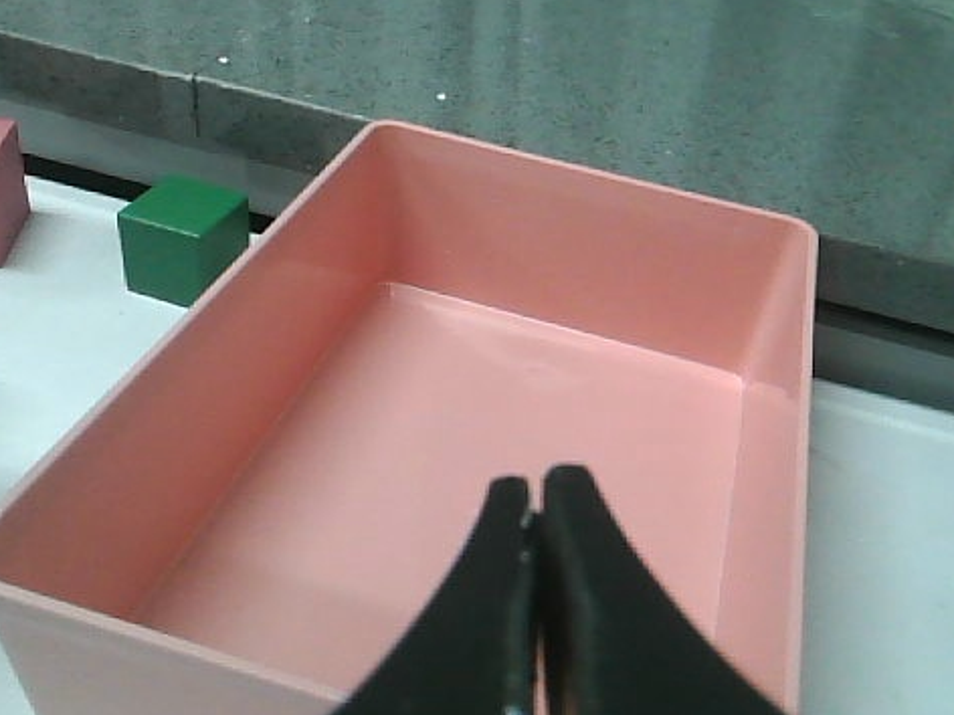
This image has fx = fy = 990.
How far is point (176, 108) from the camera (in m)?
0.568
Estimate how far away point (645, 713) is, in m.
0.068
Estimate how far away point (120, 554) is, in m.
0.359
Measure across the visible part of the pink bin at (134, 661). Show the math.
Real span ≈ 25.5 cm
Opposite edges: (58, 444), (807, 473)
Apparent span = sqrt((807 - 58)^2 + (473 - 444)^2) = 750 px
